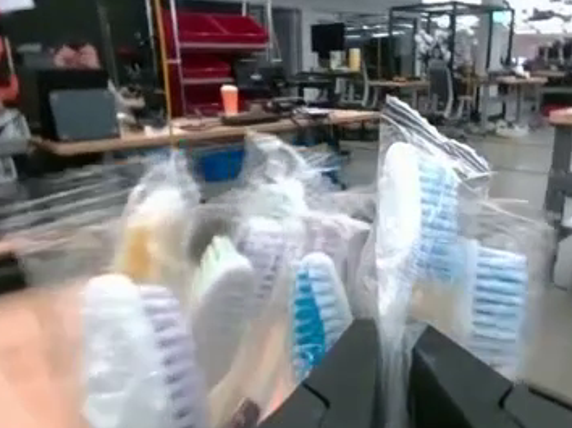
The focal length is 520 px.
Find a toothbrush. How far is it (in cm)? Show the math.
Location: (322, 314)
Edges: (293, 316), (351, 316)
Span in pixels = 351 - 293 = 58 px
True span ~ 1.2 cm
Distance from the camera = focal length * true span / span in pixels = 520 * 1.2 / 58 = 10.8 cm
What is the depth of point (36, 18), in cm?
388.2
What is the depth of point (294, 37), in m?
5.158
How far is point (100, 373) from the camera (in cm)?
10.5
